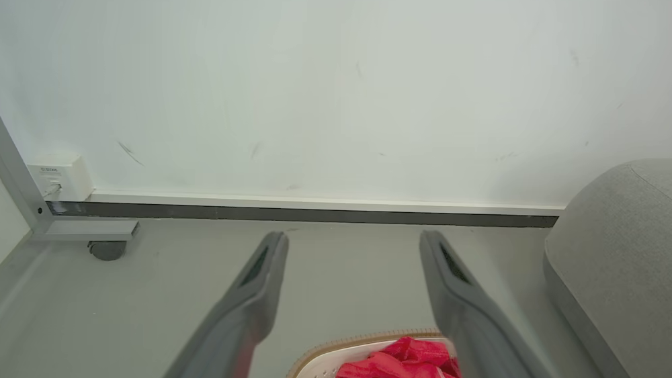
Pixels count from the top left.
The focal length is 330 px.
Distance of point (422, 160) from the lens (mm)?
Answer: 761 millimetres.
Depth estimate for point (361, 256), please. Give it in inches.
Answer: 29.7 inches.
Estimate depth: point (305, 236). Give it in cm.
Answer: 79.5 centimetres.
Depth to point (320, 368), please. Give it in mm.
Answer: 409 millimetres.
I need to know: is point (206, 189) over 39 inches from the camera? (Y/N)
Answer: N.
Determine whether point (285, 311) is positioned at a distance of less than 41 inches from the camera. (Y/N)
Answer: Y.
